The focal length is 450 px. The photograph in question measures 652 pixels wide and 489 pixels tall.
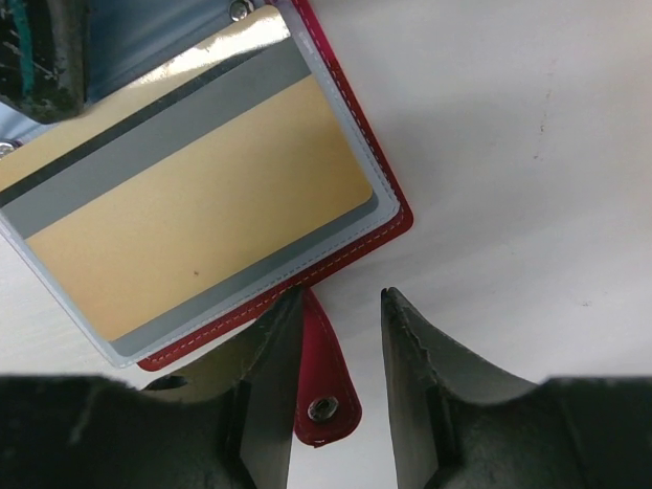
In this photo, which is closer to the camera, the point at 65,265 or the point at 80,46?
the point at 80,46

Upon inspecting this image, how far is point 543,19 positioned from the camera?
129 mm

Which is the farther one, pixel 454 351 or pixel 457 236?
pixel 457 236

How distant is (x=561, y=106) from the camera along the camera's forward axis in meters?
0.140

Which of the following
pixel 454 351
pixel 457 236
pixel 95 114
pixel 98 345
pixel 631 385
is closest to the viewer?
pixel 631 385

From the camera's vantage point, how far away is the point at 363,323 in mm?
163

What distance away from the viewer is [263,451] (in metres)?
0.082

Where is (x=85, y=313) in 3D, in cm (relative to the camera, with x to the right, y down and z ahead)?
(-6.7, 1.9, 12.8)

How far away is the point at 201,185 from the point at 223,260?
2.2 cm

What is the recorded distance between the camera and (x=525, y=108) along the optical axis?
5.48 inches

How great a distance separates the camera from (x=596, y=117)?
14.3cm

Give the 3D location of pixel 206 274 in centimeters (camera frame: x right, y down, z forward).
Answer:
(-3.3, 0.8, 12.8)

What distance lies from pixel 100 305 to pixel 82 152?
0.042m

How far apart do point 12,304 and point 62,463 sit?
13.5 centimetres

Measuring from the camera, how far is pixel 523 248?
0.160m

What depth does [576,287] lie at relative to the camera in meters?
0.170

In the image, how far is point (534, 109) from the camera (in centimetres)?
14.0

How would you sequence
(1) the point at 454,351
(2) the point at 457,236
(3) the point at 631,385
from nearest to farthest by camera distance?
(3) the point at 631,385, (1) the point at 454,351, (2) the point at 457,236

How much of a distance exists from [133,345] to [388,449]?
0.116 meters

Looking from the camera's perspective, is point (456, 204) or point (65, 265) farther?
point (456, 204)

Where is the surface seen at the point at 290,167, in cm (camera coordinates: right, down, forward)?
(-0.9, -2.0, 12.0)

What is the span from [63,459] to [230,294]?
0.331ft

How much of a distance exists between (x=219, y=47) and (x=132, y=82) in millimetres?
22
